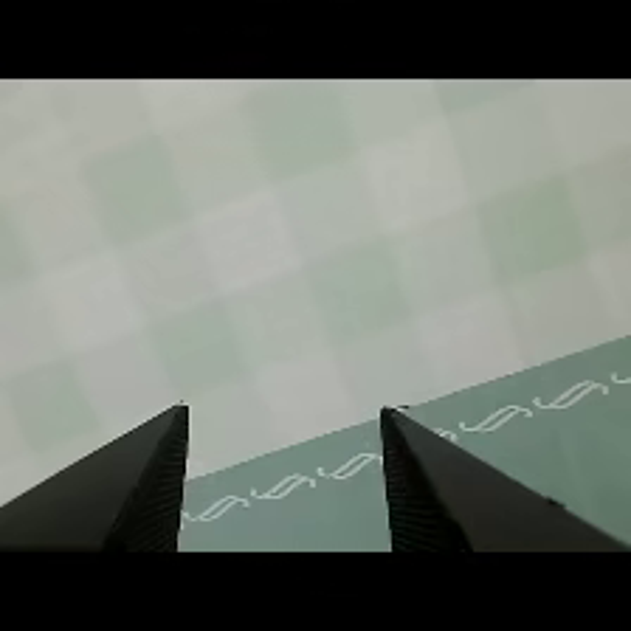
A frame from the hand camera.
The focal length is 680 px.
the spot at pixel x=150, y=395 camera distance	0.324 m
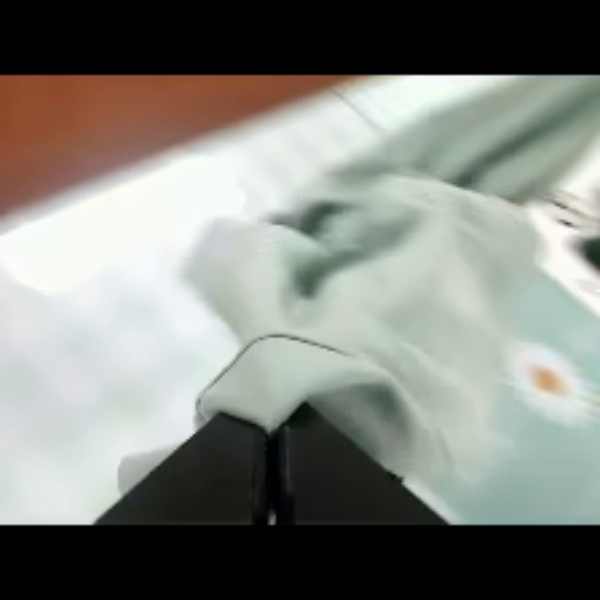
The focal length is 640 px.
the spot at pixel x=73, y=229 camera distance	0.704 m
